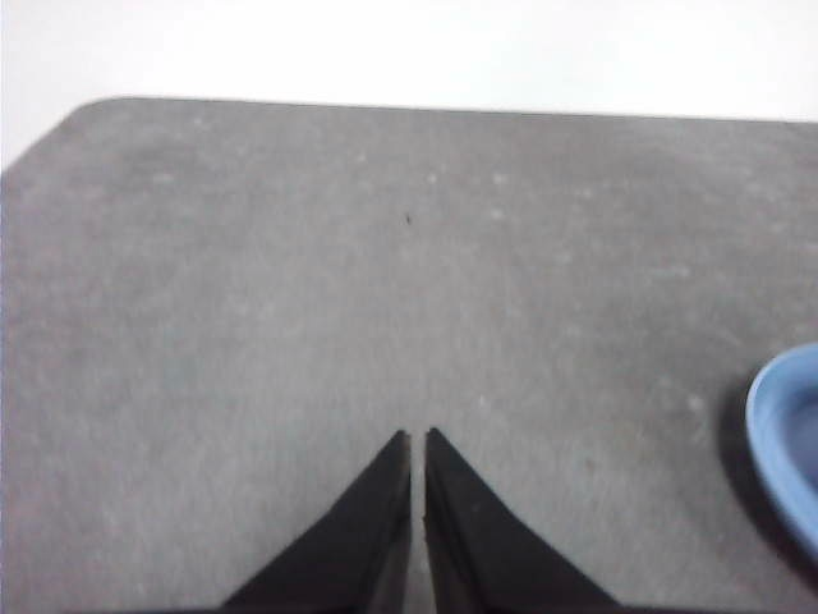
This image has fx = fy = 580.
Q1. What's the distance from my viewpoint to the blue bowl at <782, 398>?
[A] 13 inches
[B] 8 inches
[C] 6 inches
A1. [A] 13 inches

